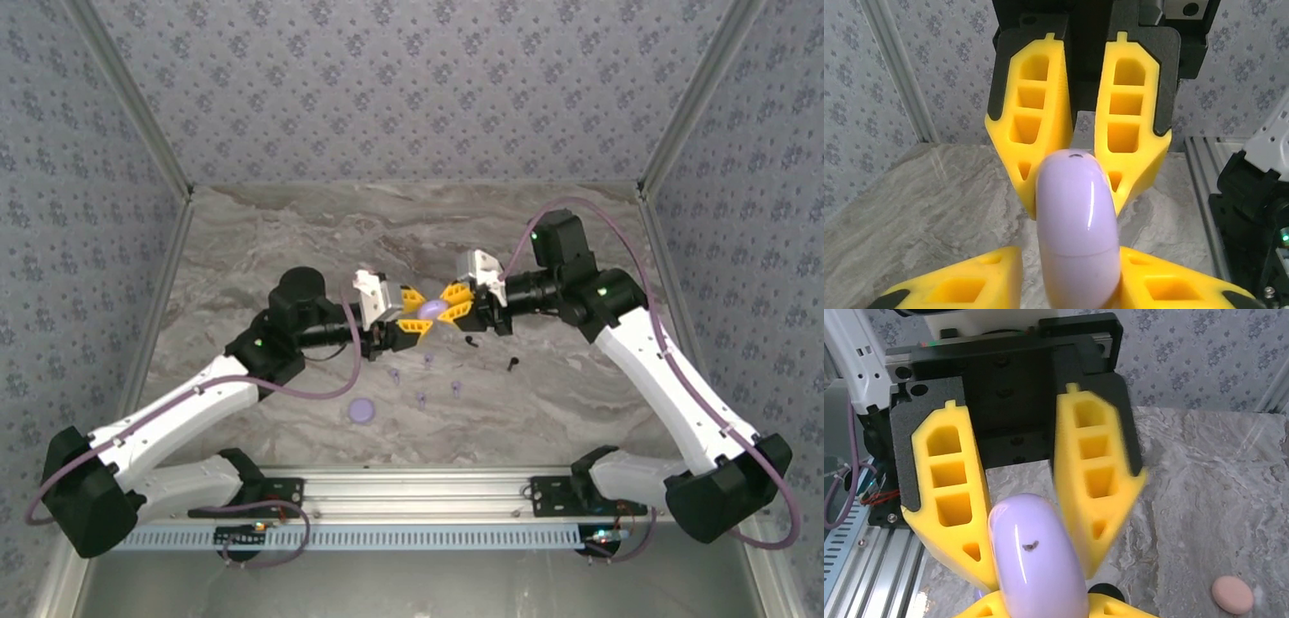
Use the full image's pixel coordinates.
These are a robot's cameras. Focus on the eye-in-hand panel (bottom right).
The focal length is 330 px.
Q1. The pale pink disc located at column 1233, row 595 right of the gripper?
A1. yes

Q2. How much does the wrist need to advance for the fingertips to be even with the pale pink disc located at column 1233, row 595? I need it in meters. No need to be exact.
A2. 0.25 meters in the pointing direction.

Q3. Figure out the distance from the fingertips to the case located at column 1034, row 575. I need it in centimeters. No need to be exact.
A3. 3 centimeters from the fingertips.

